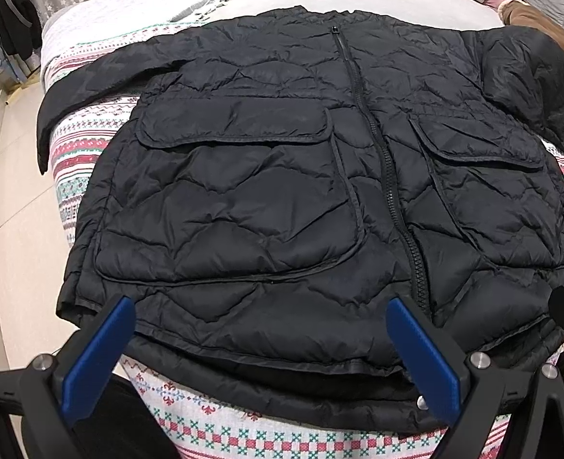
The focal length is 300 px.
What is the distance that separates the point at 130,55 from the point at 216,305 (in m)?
0.461

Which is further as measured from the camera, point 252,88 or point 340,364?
point 252,88

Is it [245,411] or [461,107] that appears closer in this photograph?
[245,411]

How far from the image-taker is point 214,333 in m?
0.176

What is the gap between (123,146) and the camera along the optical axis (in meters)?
0.278

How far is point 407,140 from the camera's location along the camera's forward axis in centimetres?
29.5

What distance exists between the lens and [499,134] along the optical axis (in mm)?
290

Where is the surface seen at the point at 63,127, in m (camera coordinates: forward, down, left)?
(0.341, -0.151, 0.327)

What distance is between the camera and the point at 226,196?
0.236m

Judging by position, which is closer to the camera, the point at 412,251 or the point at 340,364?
the point at 340,364

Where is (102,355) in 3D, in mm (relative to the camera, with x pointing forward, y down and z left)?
(75, 41, 55)

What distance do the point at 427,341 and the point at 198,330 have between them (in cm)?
14.3

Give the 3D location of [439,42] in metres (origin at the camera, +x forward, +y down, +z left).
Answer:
(0.431, -0.349, -0.311)

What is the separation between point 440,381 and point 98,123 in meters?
0.448

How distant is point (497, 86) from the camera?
0.332 meters

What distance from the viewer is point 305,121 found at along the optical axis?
0.298 meters

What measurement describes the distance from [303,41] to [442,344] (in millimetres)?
471

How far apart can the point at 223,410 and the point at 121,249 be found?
141 millimetres

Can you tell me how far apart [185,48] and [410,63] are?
0.375 metres

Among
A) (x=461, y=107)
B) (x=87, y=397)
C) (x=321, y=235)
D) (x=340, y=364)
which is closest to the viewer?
(x=87, y=397)

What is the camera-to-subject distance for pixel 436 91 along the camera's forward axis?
363 mm

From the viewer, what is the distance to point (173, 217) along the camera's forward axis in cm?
22.4

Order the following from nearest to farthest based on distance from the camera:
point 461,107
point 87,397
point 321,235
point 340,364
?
point 87,397 → point 340,364 → point 321,235 → point 461,107
